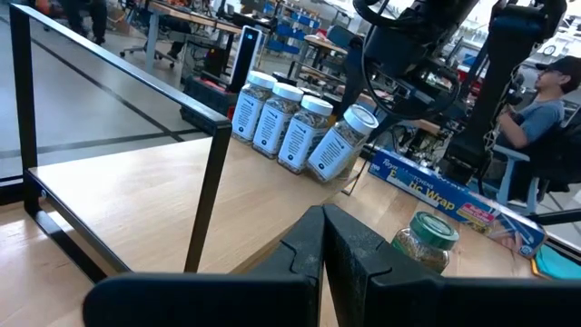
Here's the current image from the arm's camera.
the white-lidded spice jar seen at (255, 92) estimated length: 10.8 cm
